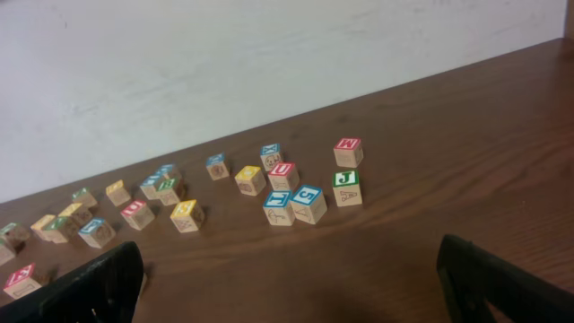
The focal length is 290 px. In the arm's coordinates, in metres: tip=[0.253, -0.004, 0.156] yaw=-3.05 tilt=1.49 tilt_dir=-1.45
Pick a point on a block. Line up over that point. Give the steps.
Block: pixel (308, 200)
Where the gripper would land: below the image
Gap right in the image ≈ -0.013 m
Gap up in the image ≈ 0.200 m
Image right, in the arm's axes = (cos(yaw), sin(yaw)) = (cos(-3.05), sin(-3.05)) = (-0.996, -0.091)
Image up, in the arm's axes = (-sin(yaw), cos(yaw)) = (0.091, -0.996)
Move = gap right × image right + gap up × image up = -0.013 × (-0.996, -0.091) + 0.200 × (0.091, -0.996) = (0.031, -0.198) m
Goal = tip + move = (0.253, -0.004) + (0.031, -0.198) = (0.284, -0.202) m
Length of the move = √(0.031² + (-0.198)²) = 0.200 m
Lined up already (within 0.02 m)? 0.200 ≥ 0.02, so no
